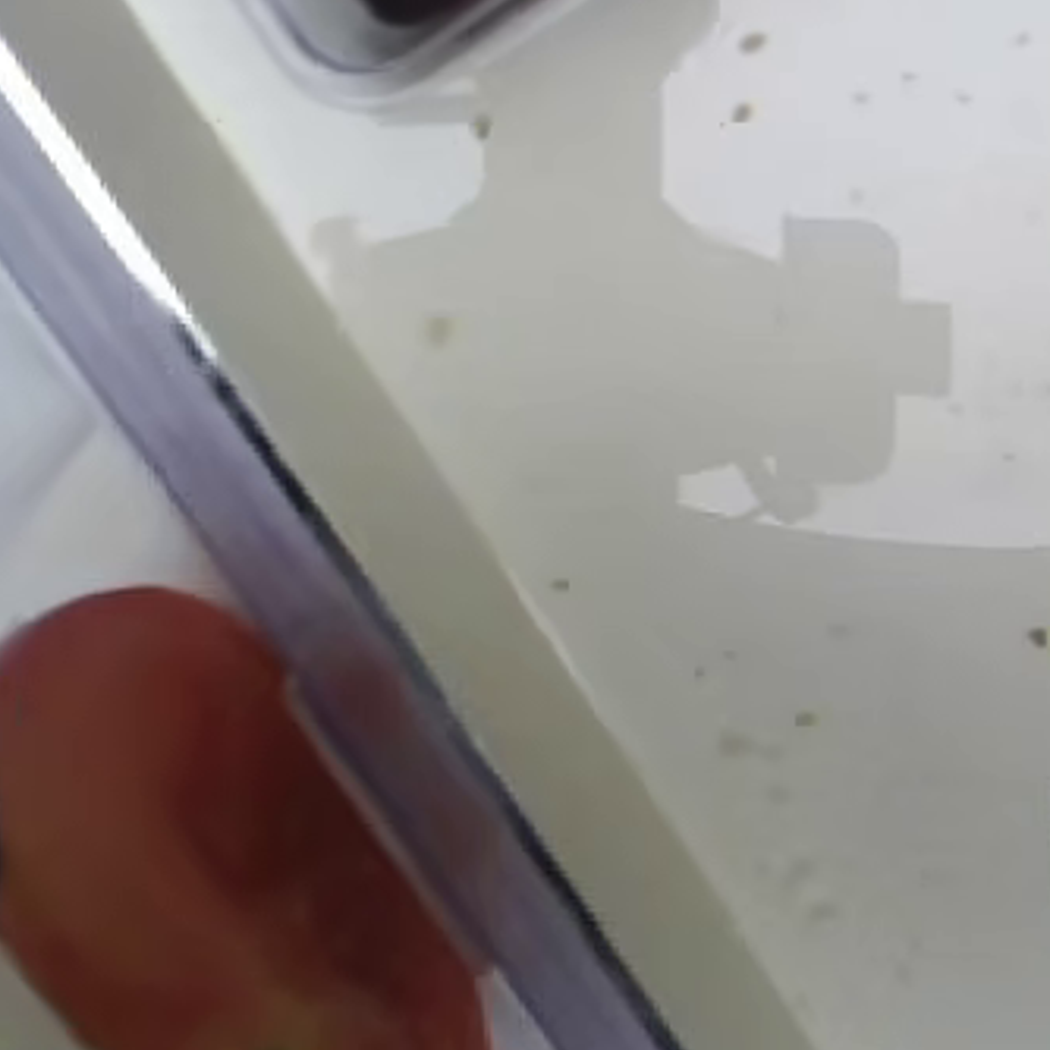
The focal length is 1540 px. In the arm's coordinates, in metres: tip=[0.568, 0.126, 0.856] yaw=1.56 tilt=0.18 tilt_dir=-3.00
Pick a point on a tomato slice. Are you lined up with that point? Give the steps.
Tomato slice: at (199, 906)
Where the gripper would land: (541, 518)
Gap right in the image ≈ -0.033 m
Gap up in the image ≈ -0.026 m
Image right, in the arm's axes = (cos(yaw), sin(yaw)) = (cos(1.56), sin(1.56)) = (0.011, 1.000)
Image up, in the arm's axes = (-sin(yaw), cos(yaw)) = (-1.000, 0.011)
Move = gap right × image right + gap up × image up = -0.033 × (0.011, 1.000) + (-0.026) × (-1.000, 0.011) = (0.026, -0.033) m
Target = tip + move = (0.568, 0.126) + (0.026, -0.033) = (0.594, 0.093) m
Length of the move = √(0.026² + (-0.033)²) = 0.042 m
Lined up (within 0.02 m)? 0.042 ≥ 0.02, so no
